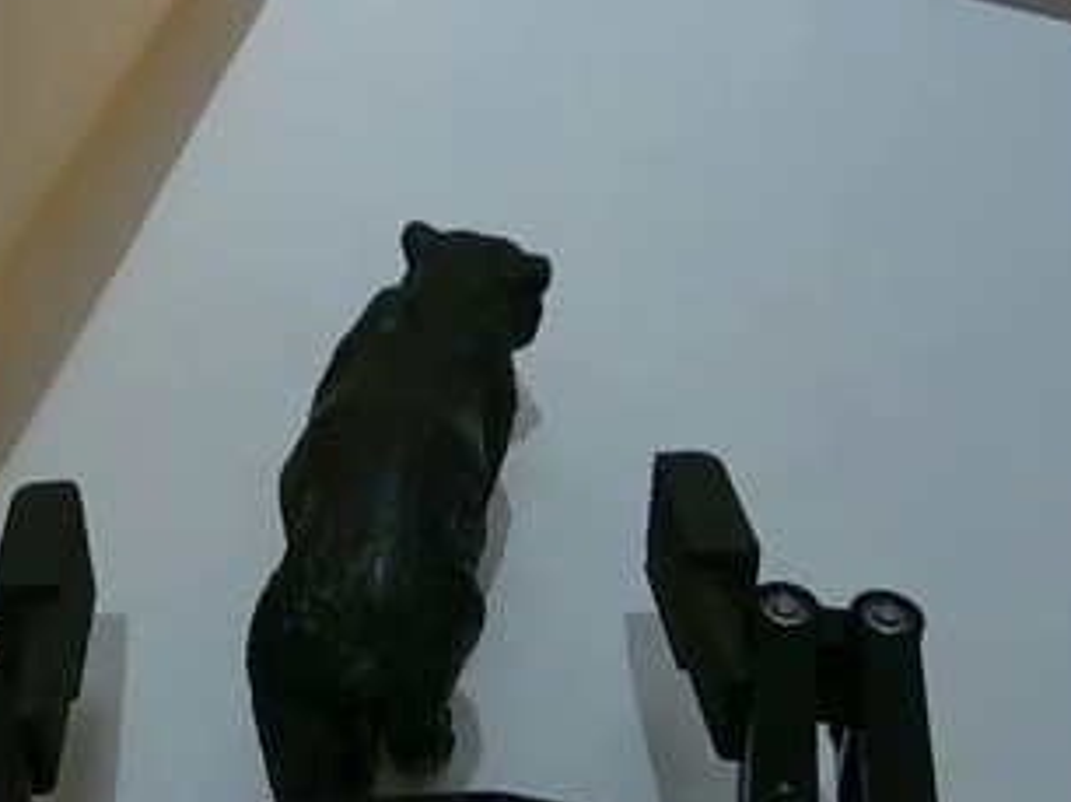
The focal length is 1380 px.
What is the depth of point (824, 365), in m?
0.24
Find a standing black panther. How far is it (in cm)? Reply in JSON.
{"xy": [400, 485], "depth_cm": 15.9}
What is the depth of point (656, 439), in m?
0.23
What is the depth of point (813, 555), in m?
0.22
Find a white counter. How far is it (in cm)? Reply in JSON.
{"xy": [971, 222], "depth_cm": 26.9}
